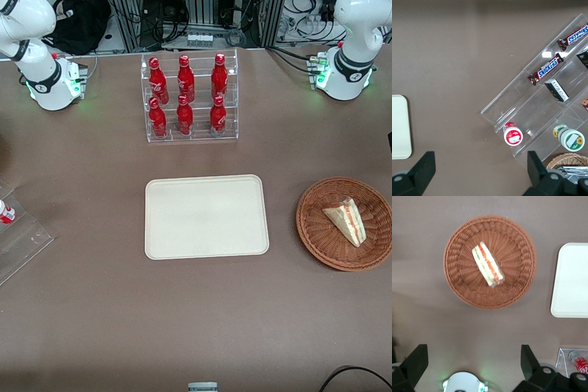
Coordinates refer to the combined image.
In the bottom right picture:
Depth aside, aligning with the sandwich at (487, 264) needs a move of 0.01 m to the right and 0.09 m up.
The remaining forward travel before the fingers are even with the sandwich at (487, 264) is 0.31 m.
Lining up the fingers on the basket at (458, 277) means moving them 0.09 m to the left and 0.05 m up.
